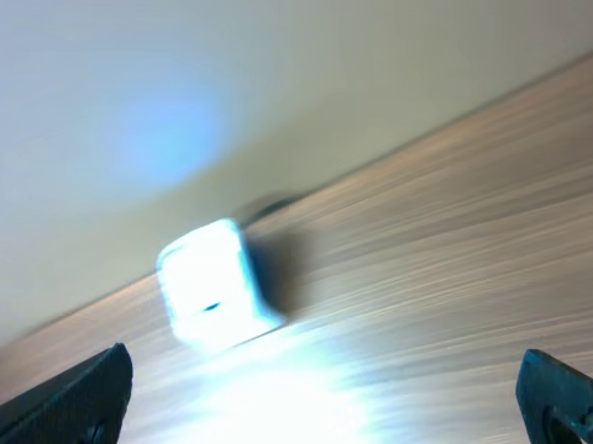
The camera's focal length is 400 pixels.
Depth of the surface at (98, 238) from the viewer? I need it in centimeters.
55.0 cm
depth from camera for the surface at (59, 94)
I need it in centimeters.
34.3 cm
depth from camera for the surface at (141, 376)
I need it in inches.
22.7 in
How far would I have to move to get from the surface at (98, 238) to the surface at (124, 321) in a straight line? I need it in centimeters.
16.9 cm
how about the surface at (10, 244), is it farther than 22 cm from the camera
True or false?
True
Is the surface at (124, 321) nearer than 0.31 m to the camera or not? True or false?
False
